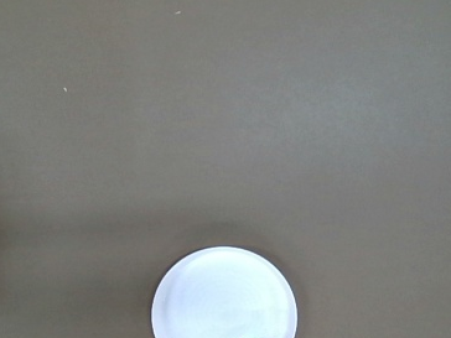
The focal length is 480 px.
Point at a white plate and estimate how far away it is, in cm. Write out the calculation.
Location: (223, 296)
Edges: (151, 316), (296, 316)
Span in pixels = 296 - 151 = 145 px
Real span ≈ 18.5 cm
Distance = focal length × real span / span in pixels = 480 × 18.5 / 145 = 61.2 cm
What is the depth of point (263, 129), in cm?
59.4
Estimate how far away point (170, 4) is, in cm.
57.7
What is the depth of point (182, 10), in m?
0.577
